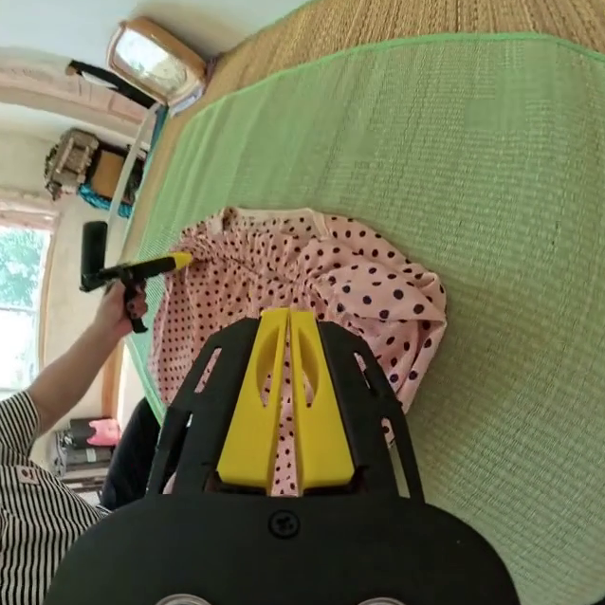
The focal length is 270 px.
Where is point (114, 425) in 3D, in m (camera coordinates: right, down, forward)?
(-2.338, 1.506, 2.567)

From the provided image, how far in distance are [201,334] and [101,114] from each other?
82.07 inches

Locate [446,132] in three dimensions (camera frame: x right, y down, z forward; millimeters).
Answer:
(137, -161, 202)

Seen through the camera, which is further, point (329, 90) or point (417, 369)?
point (329, 90)

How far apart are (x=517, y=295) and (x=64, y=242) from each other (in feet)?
10.98

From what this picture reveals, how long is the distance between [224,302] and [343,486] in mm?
348

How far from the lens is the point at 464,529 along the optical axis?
4.0cm

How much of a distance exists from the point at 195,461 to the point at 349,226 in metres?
0.24

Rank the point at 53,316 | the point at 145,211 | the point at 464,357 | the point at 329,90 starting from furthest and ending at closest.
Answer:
the point at 53,316 > the point at 145,211 > the point at 329,90 > the point at 464,357

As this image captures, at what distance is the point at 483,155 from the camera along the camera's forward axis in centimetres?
17.8

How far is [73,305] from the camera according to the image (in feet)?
7.83

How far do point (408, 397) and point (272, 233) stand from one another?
24.4 centimetres

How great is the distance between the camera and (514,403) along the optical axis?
0.14 metres

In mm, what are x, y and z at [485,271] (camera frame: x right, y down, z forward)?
(137, -25, 173)

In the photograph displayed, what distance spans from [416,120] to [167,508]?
12.85 inches

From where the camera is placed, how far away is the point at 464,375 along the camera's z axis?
17.2 cm

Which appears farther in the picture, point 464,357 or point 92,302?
point 92,302

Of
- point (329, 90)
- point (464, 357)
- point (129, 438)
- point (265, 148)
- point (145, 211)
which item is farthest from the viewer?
point (145, 211)

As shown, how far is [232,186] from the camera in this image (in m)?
0.43

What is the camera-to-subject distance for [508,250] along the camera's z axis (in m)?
0.16

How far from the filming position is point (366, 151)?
0.853 ft

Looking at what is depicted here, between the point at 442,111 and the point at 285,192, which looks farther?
the point at 285,192

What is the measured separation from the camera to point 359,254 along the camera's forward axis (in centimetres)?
23.8
